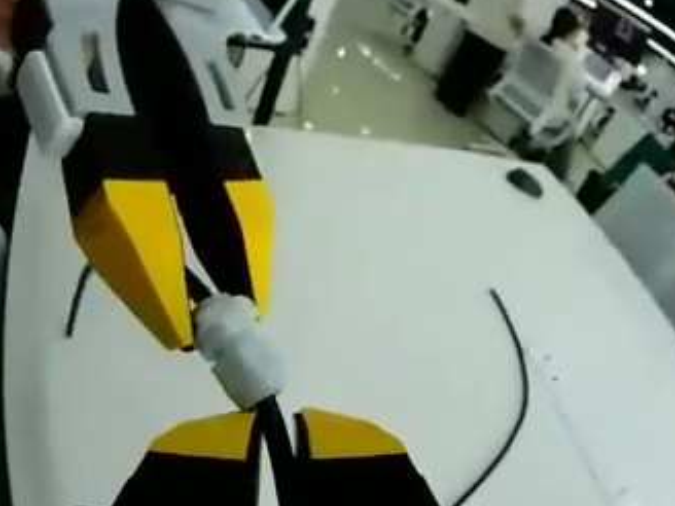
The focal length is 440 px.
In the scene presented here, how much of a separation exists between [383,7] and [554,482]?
16.930ft

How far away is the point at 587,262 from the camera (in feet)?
2.675

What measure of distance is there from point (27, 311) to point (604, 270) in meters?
1.000

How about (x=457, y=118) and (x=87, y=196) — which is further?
(x=457, y=118)

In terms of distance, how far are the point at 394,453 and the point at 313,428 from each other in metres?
0.023

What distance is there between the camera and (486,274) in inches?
24.35

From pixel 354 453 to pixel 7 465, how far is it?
302mm

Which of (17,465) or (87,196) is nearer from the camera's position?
(87,196)

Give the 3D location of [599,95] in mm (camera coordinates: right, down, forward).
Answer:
(2237, -1190, 2971)

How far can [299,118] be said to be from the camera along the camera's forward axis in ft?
7.928

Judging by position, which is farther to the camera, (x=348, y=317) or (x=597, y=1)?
(x=597, y=1)

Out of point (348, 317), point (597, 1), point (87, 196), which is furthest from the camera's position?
point (597, 1)

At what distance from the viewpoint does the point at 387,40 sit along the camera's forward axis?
4361 millimetres

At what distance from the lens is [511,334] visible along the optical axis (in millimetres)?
549

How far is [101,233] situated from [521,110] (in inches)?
114.47

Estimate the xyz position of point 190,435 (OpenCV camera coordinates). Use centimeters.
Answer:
(-3.0, 4.1, 8.6)

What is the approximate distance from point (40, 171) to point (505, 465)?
1.976ft

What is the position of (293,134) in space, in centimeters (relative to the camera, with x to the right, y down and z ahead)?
(-6.7, -18.5, 66.4)

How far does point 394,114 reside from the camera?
2.988 m

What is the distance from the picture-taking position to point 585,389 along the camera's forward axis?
1.749ft

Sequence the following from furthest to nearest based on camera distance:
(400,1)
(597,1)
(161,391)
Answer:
(400,1) → (597,1) → (161,391)

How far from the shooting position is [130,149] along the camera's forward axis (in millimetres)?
111

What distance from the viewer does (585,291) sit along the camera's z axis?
2.387ft
